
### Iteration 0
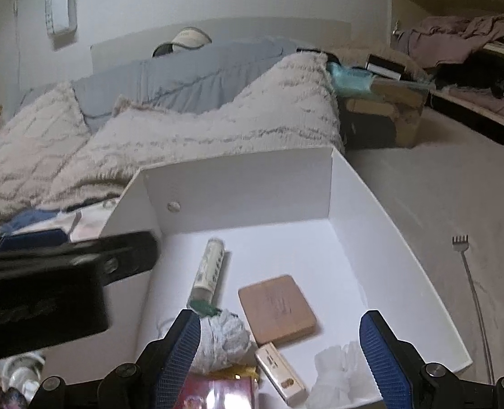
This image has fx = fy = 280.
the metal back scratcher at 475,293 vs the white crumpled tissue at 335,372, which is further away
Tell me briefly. The metal back scratcher is further away.

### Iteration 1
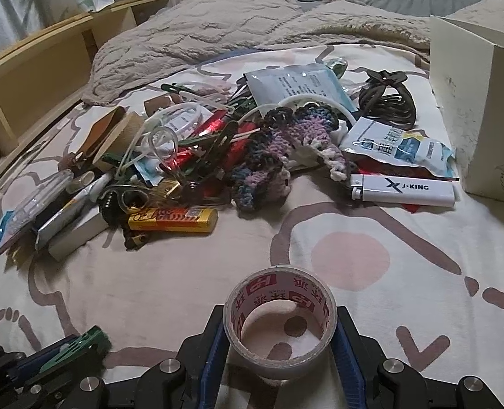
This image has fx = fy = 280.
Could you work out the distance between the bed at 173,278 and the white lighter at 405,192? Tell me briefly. Straight line: 159 mm.
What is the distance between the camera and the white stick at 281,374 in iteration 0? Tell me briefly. 196 mm, roughly.
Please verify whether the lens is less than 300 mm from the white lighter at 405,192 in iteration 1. yep
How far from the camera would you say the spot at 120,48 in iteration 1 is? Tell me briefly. Approximately 600 mm.
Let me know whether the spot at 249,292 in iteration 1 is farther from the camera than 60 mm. yep
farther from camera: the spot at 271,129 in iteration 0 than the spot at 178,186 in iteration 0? yep
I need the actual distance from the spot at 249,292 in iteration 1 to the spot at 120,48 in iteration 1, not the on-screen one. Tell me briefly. Best guess: 760 mm.
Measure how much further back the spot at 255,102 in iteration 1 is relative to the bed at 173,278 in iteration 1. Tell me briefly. It's 80 mm deeper.
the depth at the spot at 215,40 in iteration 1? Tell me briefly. Looks like 636 mm.
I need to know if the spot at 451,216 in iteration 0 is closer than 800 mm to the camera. yep
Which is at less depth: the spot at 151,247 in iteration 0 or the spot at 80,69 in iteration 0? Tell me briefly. Closer: the spot at 151,247 in iteration 0
